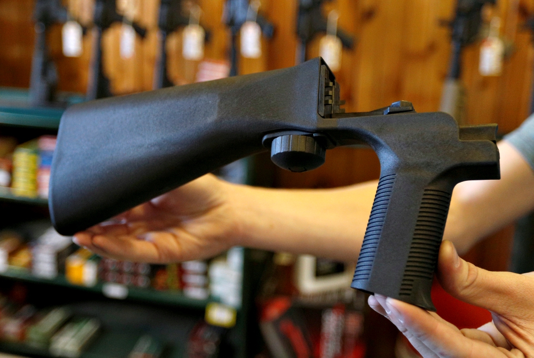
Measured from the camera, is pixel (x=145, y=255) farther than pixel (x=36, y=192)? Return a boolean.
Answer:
false
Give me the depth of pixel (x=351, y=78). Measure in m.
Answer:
1.162
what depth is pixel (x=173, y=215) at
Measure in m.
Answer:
0.634
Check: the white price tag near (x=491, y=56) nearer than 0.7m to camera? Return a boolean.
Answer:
false
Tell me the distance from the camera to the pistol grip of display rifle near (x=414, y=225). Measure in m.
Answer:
0.416
